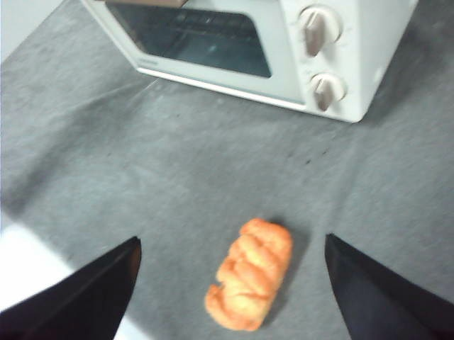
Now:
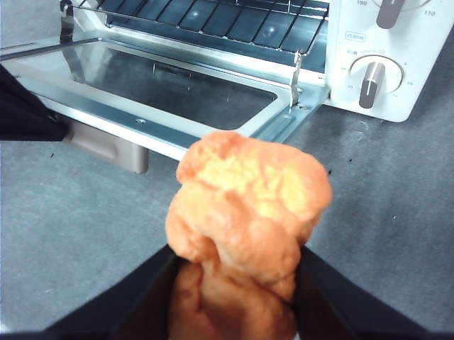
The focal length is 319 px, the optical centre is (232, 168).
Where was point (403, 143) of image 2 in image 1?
[367, 138]
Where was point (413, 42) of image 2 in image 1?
[342, 64]
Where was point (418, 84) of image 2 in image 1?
[357, 92]
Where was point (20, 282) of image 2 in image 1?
[86, 245]
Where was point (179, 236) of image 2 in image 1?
moved
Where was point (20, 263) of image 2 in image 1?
[85, 232]
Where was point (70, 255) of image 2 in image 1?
[120, 226]
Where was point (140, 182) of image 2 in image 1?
[170, 174]
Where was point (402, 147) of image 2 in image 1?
[365, 142]
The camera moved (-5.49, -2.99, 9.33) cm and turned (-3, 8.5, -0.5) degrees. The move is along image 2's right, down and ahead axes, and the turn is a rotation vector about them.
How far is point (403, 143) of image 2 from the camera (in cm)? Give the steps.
In image 1: (367, 138)
Lens distortion: small
Without the rotation = (367, 138) rotated by (3, -8.5, 0.5) degrees = (315, 124)
Shift in x = 315 - 403 = -88 px
Pixels from centre = 315 - 232 = 83 px
Depth = (focal length · move right - pixels from centre · move ahead) / shift = (319 · (-5.49) - 83 · 9.33) / (-88) = (-1751.31 - 774.39) / (-88) = -2525.7 / (-88) = 28.7 cm
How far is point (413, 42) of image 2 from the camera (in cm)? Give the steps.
In image 1: (342, 64)
Lens distortion: small
Without the rotation = (342, 64) rotated by (3, -8.5, 0.5) degrees = (294, 50)
Shift in x = 294 - 413 = -119 px
Pixels from centre = 294 - 232 = 62 px
Depth = (focal length · move right - pixels from centre · move ahead) / shift = (319 · (-5.49) - 62 · 9.33) / (-119) = (-1751.31 - 578.46) / (-119) = -2329.77 / (-119) = 19.6 cm
